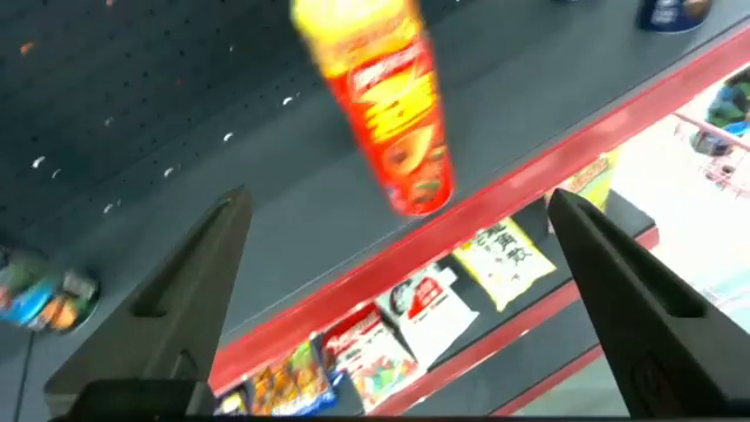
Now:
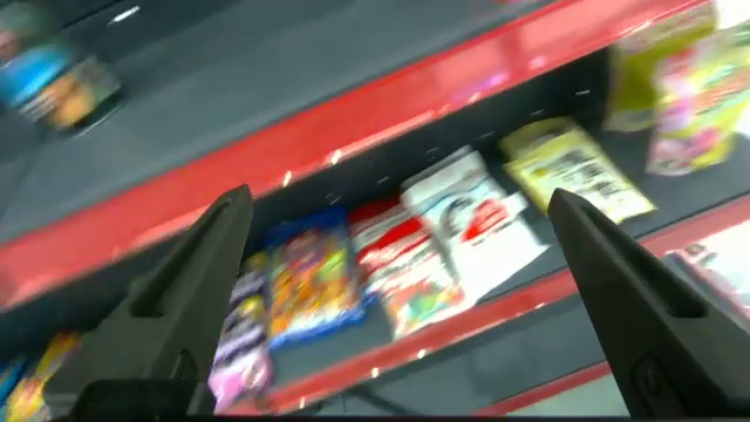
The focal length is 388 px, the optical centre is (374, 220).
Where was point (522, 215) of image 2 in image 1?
[452, 287]
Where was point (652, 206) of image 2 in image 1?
[553, 267]
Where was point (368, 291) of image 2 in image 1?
[335, 372]
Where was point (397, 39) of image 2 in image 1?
[324, 250]
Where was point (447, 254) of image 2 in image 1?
[397, 331]
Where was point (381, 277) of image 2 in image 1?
[344, 360]
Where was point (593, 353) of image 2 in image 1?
[537, 372]
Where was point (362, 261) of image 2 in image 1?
[326, 348]
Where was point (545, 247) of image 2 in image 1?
[476, 313]
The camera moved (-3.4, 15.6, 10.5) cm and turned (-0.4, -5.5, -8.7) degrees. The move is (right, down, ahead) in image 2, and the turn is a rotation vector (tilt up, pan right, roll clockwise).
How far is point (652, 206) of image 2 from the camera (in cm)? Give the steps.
Same point in image 1: (553, 267)
Lens distortion: small
Without the rotation = (553, 267) rotated by (0.4, 5.5, 8.7) degrees = (590, 297)
Disparity in y = 297 − 206 = 91 px
Pixels from centre = 297 − 220 = 77 px
Depth = (focal length × move down − pixels from centre × move ahead) ÷ disparity = (388 × 15.6 − 77 × 10.5) ÷ 91 = (6052.8 − 808.5) ÷ 91 = 5244.3 ÷ 91 = 57.6 cm
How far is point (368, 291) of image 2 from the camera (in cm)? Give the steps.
Same point in image 1: (335, 372)
Lens distortion: small
Without the rotation = (335, 372) rotated by (0.4, 5.5, 8.7) degrees = (350, 363)
Disparity in y = 363 − 291 = 72 px
Pixels from centre = 363 − 220 = 143 px
Depth = (focal length × move down − pixels from centre × move ahead) ÷ disparity = (388 × 15.6 − 143 × 10.5) ÷ 72 = (6052.8 − 1501.5) ÷ 72 = 4551.3 ÷ 72 = 63.2 cm
